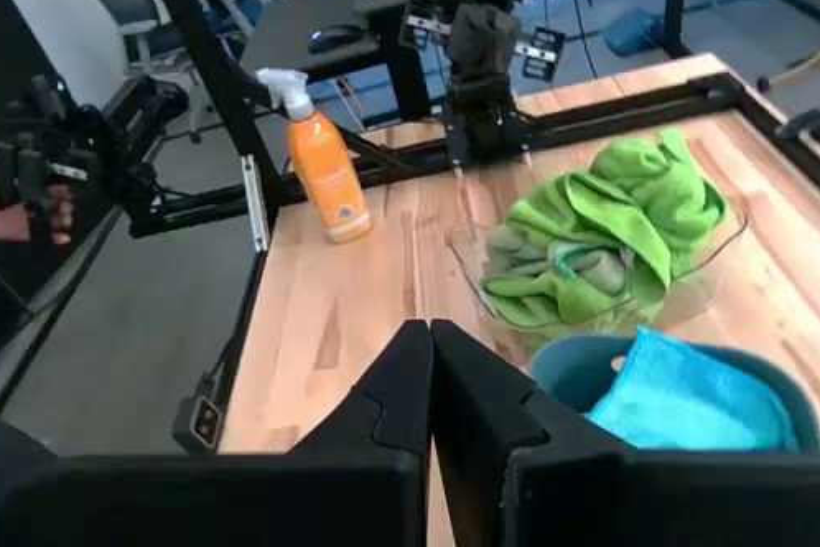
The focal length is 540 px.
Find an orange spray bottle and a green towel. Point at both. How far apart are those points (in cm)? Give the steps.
Orange spray bottle: at (320, 158), depth: about 71.4 cm
Green towel: at (631, 211), depth: about 49.0 cm
Offset in the image plane: about 32.4 cm
Depth offset = 71.4 - 49.0 = 22.4 cm
Total distance = sqrt(offset in the image plane^2 + depth offset^2) = sqrt(32.4^2 + 22.4^2) = 39.4 cm
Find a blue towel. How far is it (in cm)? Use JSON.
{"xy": [682, 404], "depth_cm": 37.8}
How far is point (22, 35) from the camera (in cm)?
232.9
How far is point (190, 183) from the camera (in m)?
2.934
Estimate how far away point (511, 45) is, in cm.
58.4
